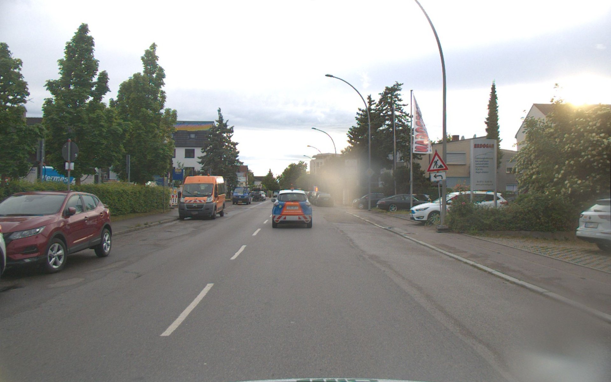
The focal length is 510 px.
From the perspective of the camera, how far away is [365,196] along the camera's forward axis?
48.2m

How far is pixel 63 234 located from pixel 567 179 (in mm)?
17342

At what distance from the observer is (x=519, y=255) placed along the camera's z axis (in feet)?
40.3

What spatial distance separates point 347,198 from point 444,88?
3483 centimetres

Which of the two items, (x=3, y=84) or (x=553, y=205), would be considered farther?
(x=553, y=205)

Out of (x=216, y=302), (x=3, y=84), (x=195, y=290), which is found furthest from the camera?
(x=3, y=84)

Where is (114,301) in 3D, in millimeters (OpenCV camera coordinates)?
(-2810, 1547, 7364)

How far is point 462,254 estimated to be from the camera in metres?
12.7

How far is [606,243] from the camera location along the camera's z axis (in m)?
14.2

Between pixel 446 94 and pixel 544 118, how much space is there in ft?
23.2

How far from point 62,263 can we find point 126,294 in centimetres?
339

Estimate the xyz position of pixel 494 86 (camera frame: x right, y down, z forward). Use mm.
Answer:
(18511, -9695, 51760)

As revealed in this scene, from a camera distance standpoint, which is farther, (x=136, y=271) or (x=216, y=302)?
(x=136, y=271)

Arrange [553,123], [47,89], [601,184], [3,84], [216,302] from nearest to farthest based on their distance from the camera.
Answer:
[216,302] < [3,84] < [601,184] < [47,89] < [553,123]

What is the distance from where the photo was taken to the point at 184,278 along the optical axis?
9.40 meters

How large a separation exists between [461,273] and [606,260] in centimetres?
383

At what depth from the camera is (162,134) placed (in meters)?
34.6

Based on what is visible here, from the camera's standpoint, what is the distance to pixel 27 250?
9.52 meters

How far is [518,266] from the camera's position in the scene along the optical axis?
10.7 meters

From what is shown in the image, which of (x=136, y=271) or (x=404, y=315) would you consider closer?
(x=404, y=315)

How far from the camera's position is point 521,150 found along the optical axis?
2516 centimetres

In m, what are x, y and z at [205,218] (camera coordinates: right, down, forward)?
(-6.05, 1.67, 29.67)

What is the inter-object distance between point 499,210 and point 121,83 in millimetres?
25126
